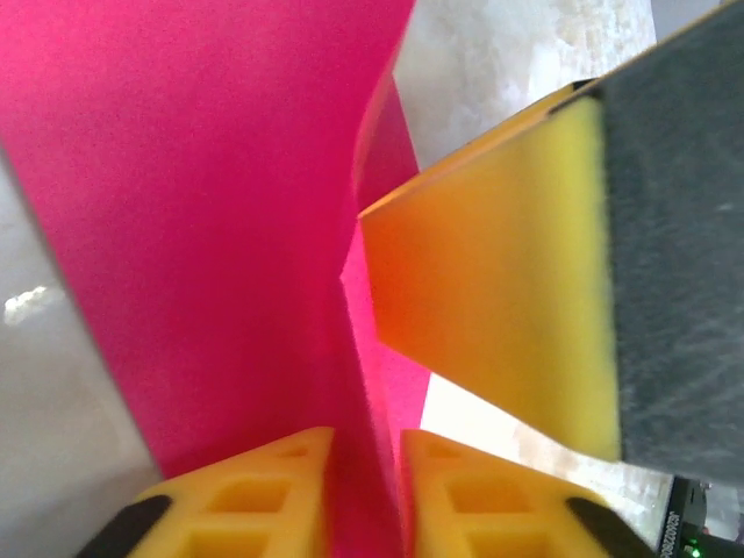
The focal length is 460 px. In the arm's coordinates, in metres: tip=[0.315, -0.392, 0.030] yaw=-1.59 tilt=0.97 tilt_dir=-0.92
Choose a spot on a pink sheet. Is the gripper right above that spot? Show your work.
Pink sheet: at (187, 140)
Spot straight below the gripper: (341, 443)
Offset right in the picture ≈ -0.035 m
Offset up in the picture ≈ 0.057 m
Picture right, in the arm's axes = (cos(yaw), sin(yaw)) = (cos(-1.59), sin(-1.59)) = (-0.019, -1.000)
Picture up, in the arm's axes = (-sin(yaw), cos(yaw)) = (1.000, -0.019)
Move = offset right * picture right + offset up * picture up = -0.035 * (-0.019, -1.000) + 0.057 * (1.000, -0.019) = (0.058, 0.034) m
New position = tip + move = (0.315, -0.392) + (0.058, 0.034) = (0.373, -0.358) m
Length of the move = sqrt(0.058^2 + 0.034^2) = 0.067 m
Lined up (within 0.02 m)? 0.067 >= 0.02, so no
